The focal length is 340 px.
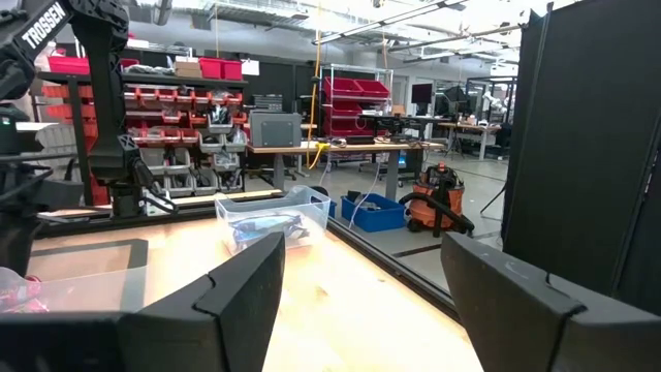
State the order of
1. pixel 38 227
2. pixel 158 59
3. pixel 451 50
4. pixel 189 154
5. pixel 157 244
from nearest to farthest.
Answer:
pixel 38 227
pixel 157 244
pixel 189 154
pixel 158 59
pixel 451 50

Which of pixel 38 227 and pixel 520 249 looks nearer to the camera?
pixel 38 227

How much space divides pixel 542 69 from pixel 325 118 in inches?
81.45

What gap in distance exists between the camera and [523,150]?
7.529ft

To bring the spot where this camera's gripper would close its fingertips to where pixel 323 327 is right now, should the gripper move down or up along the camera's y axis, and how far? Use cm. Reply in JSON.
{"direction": "down", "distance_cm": 14.4}

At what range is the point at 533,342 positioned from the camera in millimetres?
65

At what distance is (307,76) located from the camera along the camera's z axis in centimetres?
397.7

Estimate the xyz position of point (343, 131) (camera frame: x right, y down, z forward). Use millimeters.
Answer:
(125, -632, 3775)

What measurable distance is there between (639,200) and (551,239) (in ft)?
1.941

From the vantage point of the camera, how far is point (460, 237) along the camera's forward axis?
9.9 cm

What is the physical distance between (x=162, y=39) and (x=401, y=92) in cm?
354.9

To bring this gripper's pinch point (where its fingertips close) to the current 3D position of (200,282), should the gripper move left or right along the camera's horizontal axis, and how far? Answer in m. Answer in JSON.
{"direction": "left", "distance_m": 0.038}

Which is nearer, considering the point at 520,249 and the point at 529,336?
the point at 529,336

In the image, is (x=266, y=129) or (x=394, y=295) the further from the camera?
(x=266, y=129)

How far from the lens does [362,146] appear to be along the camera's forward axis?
106.70 inches

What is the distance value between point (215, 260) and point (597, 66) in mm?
2093

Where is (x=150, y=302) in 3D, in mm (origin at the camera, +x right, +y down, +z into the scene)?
(-221, 139, 403)

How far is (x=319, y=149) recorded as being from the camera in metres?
2.432

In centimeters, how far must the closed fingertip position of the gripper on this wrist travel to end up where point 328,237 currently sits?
54.6

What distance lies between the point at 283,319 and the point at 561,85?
7.317ft

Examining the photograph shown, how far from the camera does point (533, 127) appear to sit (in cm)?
218.7

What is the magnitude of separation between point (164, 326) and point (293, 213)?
54.4cm

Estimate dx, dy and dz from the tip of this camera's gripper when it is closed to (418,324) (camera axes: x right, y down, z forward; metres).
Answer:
(0.093, 0.146, 0.290)

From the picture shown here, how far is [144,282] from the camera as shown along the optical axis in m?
0.383

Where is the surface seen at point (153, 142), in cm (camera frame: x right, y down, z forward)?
(-110.2, -28.2, 204.7)

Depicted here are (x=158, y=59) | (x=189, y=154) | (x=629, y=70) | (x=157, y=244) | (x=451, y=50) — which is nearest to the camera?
(x=157, y=244)

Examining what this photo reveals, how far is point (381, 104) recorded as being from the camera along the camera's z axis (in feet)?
14.850
